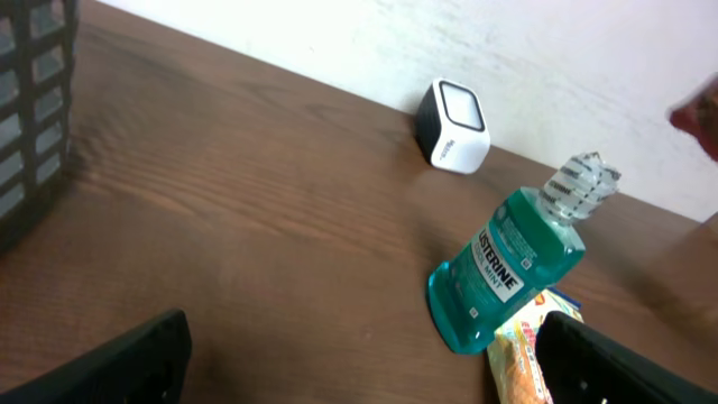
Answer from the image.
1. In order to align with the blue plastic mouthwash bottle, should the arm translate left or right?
right
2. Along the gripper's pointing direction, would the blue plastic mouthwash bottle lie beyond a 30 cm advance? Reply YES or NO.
NO
